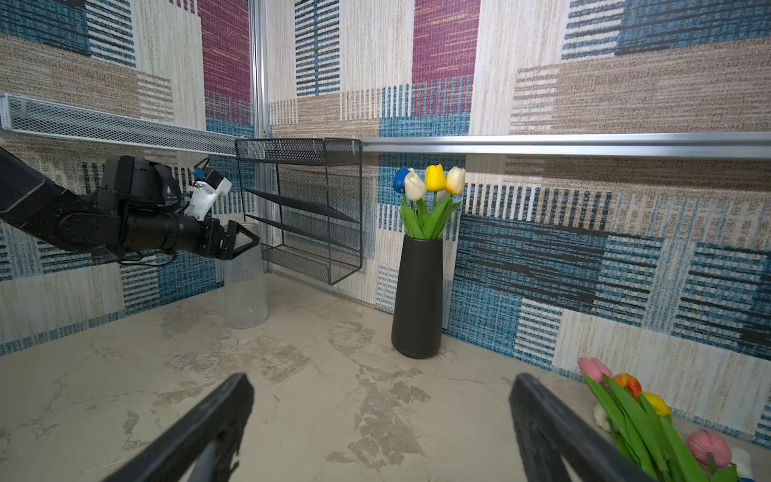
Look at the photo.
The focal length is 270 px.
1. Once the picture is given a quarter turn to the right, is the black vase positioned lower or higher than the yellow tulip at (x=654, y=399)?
Higher
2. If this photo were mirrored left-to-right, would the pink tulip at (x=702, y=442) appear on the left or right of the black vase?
Left
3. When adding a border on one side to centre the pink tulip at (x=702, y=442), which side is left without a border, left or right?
Left
